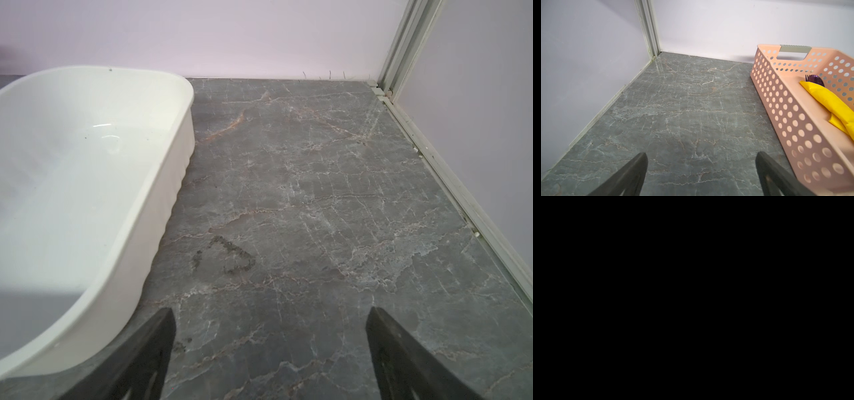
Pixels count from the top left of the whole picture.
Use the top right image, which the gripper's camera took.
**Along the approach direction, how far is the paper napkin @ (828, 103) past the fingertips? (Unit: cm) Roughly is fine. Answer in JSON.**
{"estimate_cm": 15}

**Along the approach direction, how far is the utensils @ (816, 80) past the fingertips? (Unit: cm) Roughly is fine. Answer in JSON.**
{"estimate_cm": 21}

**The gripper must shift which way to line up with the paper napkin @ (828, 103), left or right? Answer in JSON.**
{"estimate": "right"}

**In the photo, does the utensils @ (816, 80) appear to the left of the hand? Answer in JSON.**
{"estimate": false}

